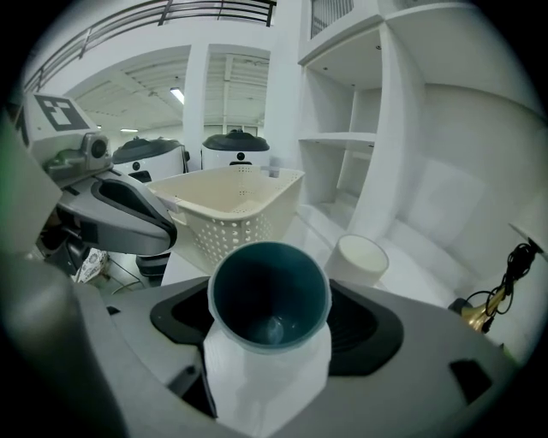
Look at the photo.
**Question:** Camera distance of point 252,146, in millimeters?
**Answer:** 823 mm

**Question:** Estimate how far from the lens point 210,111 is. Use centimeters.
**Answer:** 314.4 cm

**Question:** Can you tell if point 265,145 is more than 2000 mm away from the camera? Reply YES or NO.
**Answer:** NO

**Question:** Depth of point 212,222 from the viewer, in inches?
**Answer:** 4.8 in

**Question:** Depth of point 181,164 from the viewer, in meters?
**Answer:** 0.837 m

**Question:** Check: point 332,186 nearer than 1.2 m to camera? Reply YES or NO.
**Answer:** YES

